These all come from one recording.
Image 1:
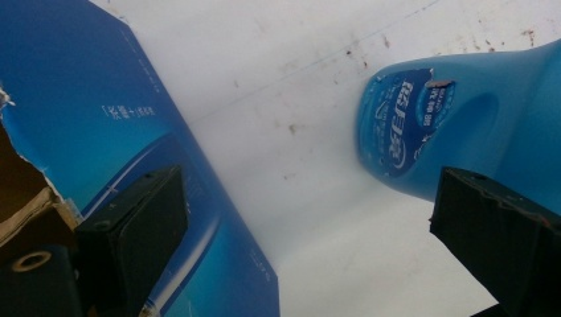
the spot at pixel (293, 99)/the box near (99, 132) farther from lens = The spot at pixel (293, 99).
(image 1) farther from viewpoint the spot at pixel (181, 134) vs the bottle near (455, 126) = The spot at pixel (181, 134).
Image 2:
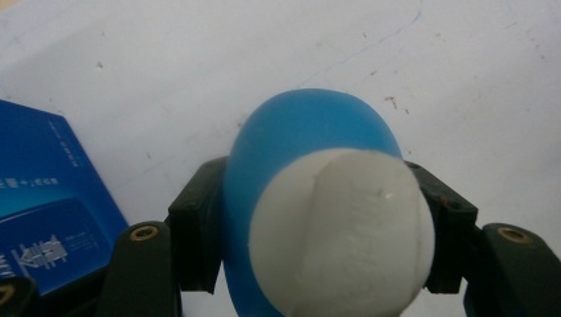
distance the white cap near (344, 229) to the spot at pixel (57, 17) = 35.8 cm.
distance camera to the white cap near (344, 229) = 5.7 cm.
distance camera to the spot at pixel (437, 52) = 29.2 cm.
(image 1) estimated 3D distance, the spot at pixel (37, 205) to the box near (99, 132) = 3.9 cm.
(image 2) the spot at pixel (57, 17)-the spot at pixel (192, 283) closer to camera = The spot at pixel (192, 283).
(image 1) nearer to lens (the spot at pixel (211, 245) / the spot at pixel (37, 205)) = The spot at pixel (37, 205).
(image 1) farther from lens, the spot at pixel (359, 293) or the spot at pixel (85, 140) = The spot at pixel (359, 293).
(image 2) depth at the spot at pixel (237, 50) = 28.6 cm.
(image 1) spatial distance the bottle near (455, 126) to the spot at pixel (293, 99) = 13.7 cm.
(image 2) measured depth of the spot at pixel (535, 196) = 29.3 cm.
